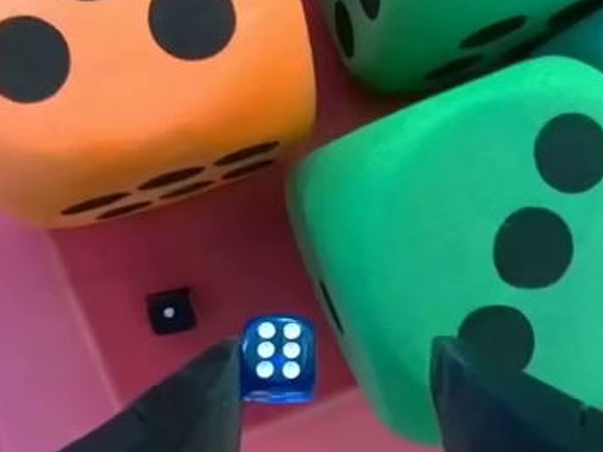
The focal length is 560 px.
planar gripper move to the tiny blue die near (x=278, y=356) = 0.013 m to the left / 0.000 m down
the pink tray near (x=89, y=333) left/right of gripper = left
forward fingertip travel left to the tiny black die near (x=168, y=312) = 0.072 m
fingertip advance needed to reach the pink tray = 0.072 m
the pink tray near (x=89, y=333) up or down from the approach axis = down
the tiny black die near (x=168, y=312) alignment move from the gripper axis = 0.051 m to the left / 0.025 m down
